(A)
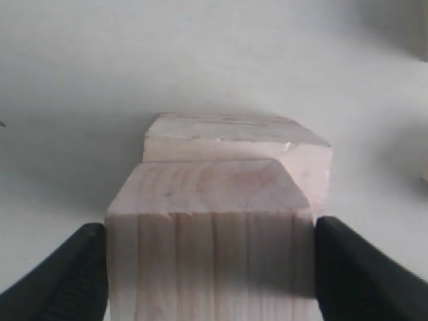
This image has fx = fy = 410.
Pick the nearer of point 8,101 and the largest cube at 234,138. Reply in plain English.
That's the largest cube at 234,138.
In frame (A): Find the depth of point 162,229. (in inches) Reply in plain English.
It's 4.5 in away.
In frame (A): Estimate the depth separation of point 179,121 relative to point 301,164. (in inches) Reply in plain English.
Looks like 1.6 in.
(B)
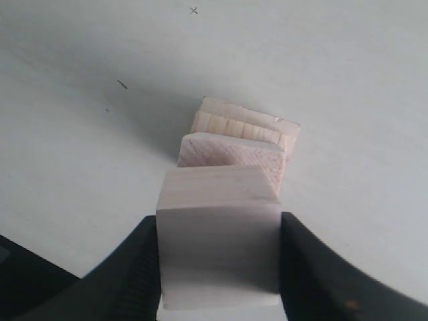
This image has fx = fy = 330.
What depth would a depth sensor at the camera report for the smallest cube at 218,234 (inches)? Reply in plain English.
I'd estimate 4.3 in.
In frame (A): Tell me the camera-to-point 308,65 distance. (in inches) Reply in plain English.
Close to 9.5 in.
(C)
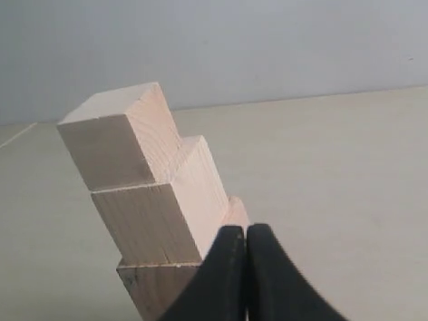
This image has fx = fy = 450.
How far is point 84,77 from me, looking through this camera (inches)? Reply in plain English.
Around 34.7 in.
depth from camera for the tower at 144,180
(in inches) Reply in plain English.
Roughly 8.6 in from the viewpoint.
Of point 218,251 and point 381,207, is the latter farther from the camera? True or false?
true
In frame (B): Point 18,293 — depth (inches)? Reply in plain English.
Close to 15.4 in.
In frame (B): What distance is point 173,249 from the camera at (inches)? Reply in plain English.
Depth: 4.3 in.
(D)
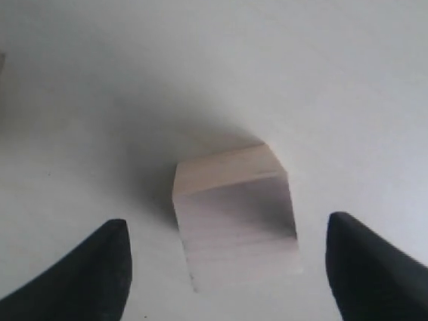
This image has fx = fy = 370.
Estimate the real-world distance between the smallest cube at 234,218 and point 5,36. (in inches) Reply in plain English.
The distance is about 4.4 in.
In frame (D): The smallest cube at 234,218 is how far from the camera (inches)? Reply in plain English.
5.0 in or so.
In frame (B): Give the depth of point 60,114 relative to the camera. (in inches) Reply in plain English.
Roughly 14.1 in.
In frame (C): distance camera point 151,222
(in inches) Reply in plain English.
Depth: 9.0 in.
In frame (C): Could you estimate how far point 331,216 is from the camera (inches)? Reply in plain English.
Its depth is about 17.6 in.
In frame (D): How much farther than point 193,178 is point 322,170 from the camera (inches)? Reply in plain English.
My estimate is 1.0 in.
